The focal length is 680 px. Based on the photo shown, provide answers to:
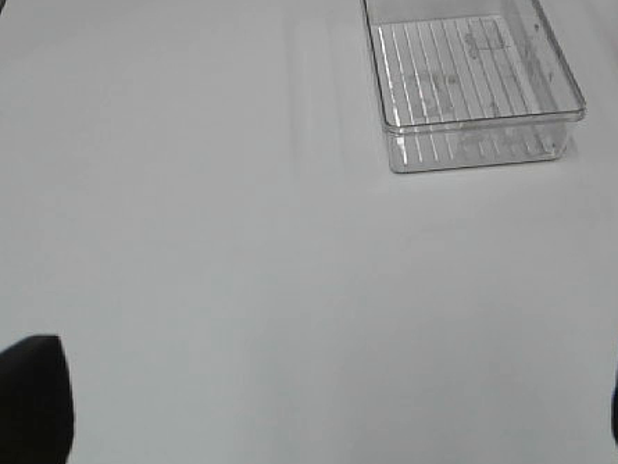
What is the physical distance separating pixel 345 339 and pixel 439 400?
63 millimetres

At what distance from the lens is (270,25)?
1.934ft

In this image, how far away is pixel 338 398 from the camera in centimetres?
38.0

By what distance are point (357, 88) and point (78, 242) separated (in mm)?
236

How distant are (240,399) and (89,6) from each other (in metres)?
0.410

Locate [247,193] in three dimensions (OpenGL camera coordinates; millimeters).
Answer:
(-42, 27, -475)

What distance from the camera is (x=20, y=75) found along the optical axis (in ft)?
1.859

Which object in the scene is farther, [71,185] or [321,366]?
[71,185]

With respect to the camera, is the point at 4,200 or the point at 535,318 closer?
the point at 535,318

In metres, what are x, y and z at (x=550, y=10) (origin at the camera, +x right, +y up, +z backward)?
(0.209, 0.192, -0.579)

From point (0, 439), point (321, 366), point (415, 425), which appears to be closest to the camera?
point (0, 439)

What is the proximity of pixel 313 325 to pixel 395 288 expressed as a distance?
5.6 cm

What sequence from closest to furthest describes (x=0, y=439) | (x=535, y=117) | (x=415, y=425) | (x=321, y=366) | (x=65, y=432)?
(x=0, y=439)
(x=65, y=432)
(x=415, y=425)
(x=321, y=366)
(x=535, y=117)

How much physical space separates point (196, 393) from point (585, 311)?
9.02 inches

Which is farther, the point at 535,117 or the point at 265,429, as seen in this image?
the point at 535,117

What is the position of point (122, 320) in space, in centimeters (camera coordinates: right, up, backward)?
(-11.1, -5.2, -42.0)

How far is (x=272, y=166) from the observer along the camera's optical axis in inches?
19.26

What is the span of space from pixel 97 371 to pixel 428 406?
0.186 m

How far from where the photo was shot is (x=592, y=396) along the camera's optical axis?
370 mm

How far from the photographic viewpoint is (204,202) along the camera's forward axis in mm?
472

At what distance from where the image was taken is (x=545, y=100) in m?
0.501

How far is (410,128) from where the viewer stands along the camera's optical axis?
44.9cm

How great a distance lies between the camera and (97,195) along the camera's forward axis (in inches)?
18.99
